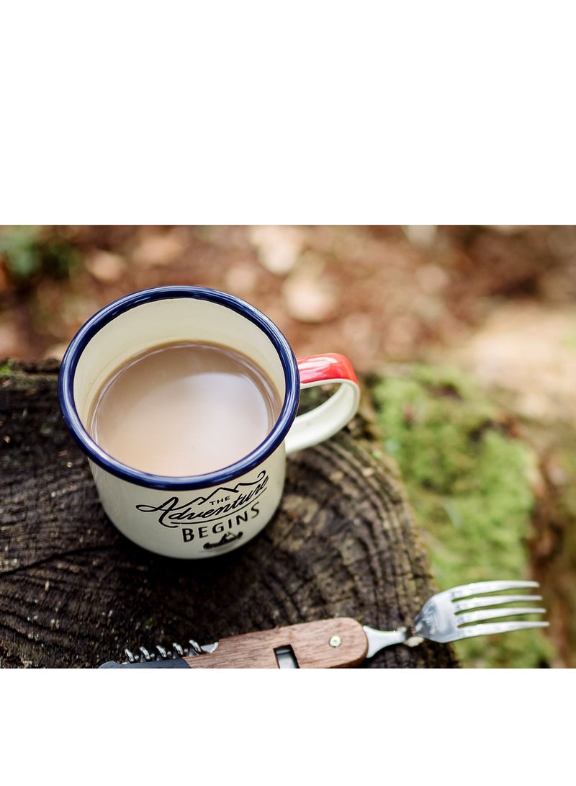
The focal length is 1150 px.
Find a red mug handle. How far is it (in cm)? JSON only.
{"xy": [328, 408], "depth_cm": 44.8}
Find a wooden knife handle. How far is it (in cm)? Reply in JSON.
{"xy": [297, 637], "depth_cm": 43.9}
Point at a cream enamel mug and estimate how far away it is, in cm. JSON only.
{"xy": [233, 484], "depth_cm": 40.2}
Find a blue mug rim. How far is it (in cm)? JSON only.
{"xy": [192, 478], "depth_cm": 38.9}
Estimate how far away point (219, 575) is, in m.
0.45
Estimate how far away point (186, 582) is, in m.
0.45
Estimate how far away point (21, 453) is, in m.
0.47
